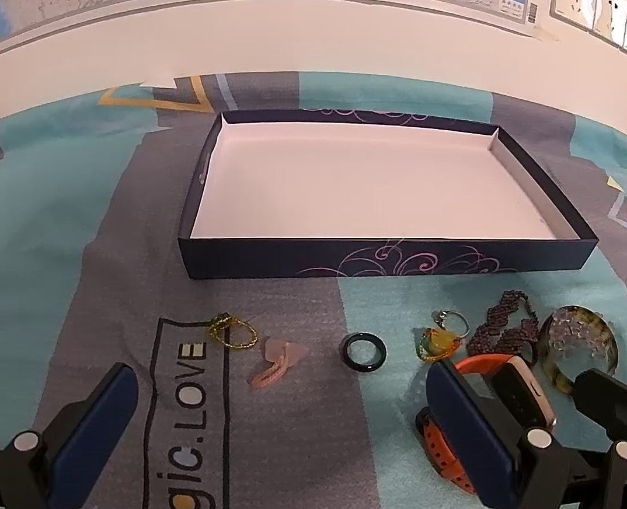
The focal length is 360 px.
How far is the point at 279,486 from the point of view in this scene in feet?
0.42

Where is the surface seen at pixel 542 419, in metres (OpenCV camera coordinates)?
(0.108, 0.075, 0.129)

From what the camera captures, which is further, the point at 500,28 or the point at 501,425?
the point at 500,28

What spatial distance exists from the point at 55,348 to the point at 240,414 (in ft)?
0.38

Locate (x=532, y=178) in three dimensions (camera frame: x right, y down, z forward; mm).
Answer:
(212, -73, 294)

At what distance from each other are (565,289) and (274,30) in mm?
380

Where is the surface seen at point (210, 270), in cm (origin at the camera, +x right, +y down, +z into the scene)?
(-5.9, 0.9, 20.1)

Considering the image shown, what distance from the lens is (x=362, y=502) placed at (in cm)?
12.4

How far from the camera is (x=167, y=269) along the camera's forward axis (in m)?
0.21

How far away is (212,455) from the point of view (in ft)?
0.44

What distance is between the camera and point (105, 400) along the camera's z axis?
7.8cm

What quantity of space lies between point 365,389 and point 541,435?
0.345ft

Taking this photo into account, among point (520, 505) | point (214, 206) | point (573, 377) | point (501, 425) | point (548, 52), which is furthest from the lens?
point (548, 52)

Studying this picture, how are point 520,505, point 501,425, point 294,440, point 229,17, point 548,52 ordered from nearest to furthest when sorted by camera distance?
point 520,505, point 501,425, point 294,440, point 229,17, point 548,52

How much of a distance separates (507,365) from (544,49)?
18.08 inches

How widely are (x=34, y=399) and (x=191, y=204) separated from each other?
0.15 m

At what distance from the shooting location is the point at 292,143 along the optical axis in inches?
12.96

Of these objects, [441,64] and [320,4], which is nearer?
[320,4]

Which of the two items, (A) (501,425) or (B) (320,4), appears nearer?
(A) (501,425)

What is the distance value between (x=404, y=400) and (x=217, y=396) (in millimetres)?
90

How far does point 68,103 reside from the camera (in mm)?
343

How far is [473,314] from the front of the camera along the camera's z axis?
0.20 meters

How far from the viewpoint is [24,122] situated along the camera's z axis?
0.34 m
